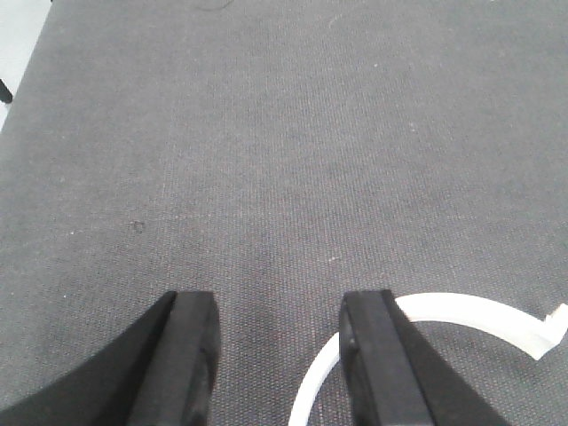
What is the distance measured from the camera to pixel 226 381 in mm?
233

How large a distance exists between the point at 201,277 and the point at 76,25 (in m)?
0.297

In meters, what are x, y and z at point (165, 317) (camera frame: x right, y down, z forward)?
(-0.023, 0.025, 0.091)

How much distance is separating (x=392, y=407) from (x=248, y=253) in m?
0.209

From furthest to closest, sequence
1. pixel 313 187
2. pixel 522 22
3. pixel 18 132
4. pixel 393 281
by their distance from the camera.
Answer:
pixel 522 22, pixel 18 132, pixel 313 187, pixel 393 281

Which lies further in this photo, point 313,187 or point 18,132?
point 18,132

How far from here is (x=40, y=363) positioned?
247 millimetres

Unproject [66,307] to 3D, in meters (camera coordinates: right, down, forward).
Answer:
(-0.125, 0.067, 0.263)

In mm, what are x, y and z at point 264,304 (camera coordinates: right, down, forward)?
(-5, 64, 255)

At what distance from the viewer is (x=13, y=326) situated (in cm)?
26.0

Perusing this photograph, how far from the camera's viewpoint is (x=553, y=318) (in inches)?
8.92

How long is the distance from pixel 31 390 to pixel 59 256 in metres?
0.081

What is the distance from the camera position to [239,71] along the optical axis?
0.366 meters

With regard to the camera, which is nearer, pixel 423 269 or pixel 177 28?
pixel 423 269

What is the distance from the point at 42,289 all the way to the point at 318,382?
178 mm

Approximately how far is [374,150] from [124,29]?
0.262 meters

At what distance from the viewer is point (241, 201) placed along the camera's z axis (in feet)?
0.966

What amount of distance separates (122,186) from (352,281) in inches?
6.72

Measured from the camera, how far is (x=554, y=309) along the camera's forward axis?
246 millimetres

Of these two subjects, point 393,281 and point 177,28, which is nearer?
point 393,281

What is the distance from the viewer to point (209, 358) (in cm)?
9.2

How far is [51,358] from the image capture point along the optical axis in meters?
0.248

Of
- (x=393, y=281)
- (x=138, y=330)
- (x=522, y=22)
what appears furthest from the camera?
(x=522, y=22)
